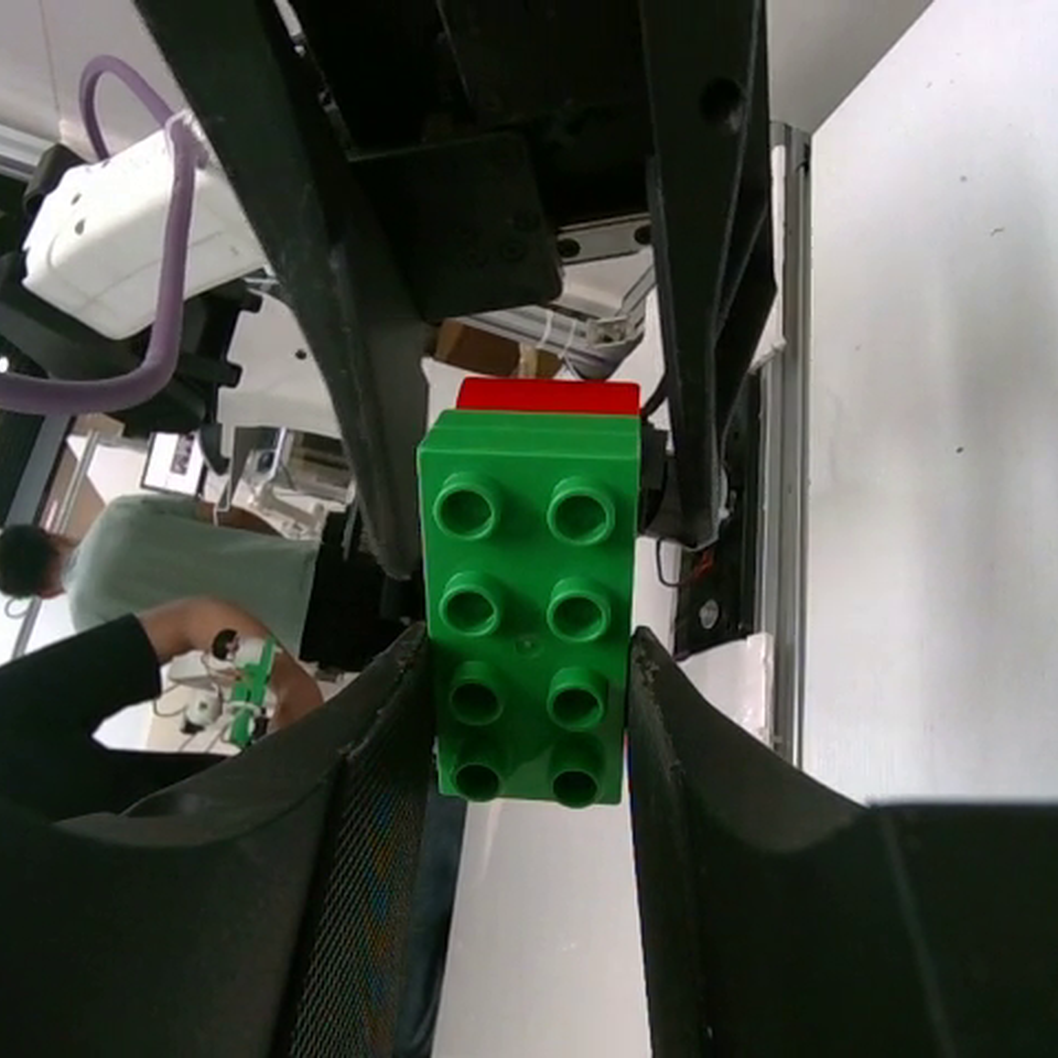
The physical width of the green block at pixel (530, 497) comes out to 3 centimetres.
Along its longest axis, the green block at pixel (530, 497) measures 6 centimetres.
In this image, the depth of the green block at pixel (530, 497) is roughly 12 centimetres.
